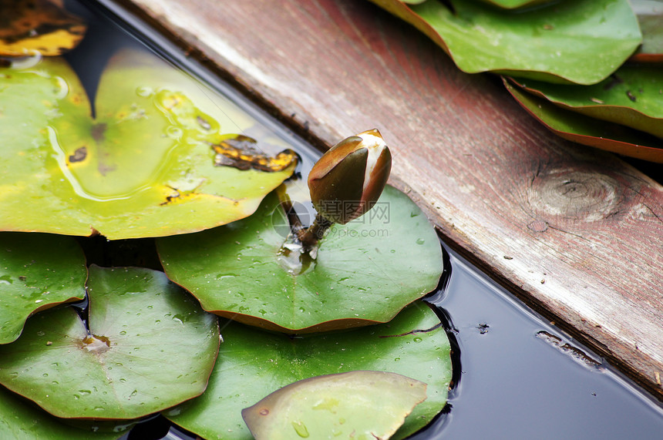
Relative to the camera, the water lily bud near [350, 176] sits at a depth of 27.1 centimeters.
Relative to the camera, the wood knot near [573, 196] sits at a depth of 35.8 centimeters.
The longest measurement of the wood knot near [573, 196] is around 5.1 centimeters.
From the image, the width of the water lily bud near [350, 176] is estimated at 2.9 centimeters.
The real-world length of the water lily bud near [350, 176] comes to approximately 4.2 centimeters.
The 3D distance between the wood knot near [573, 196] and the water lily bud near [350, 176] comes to 15.3 centimeters.
